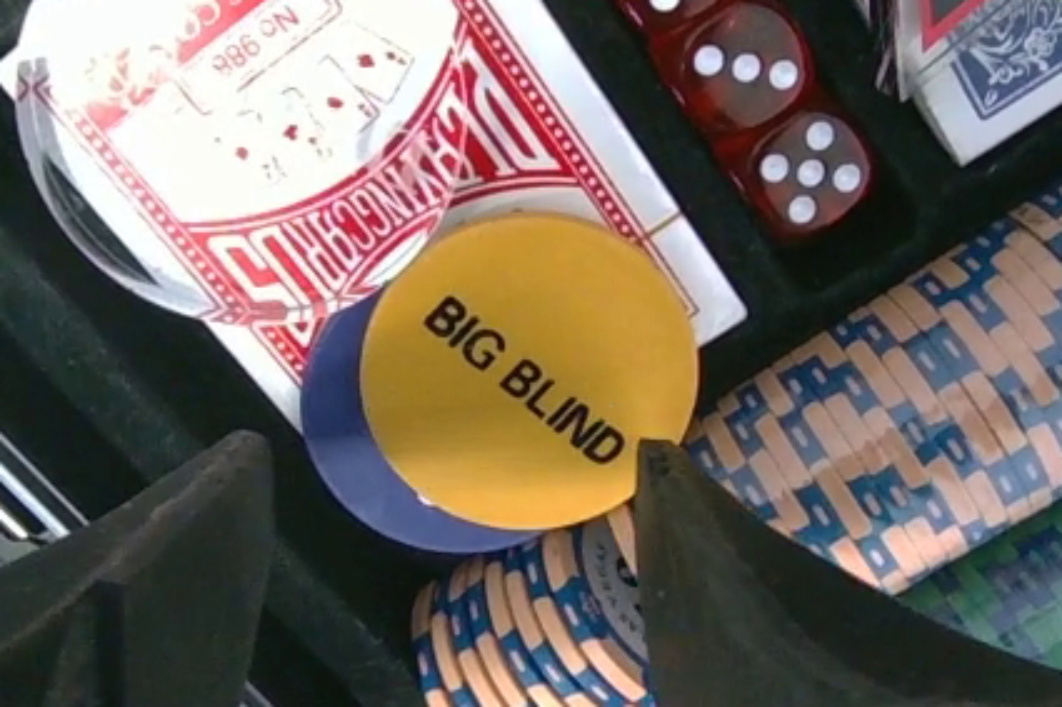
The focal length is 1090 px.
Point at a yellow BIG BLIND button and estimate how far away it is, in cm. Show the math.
Pixel: (533, 353)
Edges: (413, 488), (646, 255)
Span in the image = √((646 − 413)² + (488 − 255)²) = 330 px
Physical span ≈ 4.7 cm
Depth = focal length × physical span / span in the image = 1090 × 4.7 / 330 = 15.5 cm
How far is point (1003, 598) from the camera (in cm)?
16.6
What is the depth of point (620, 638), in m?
0.159
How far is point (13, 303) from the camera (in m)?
0.140
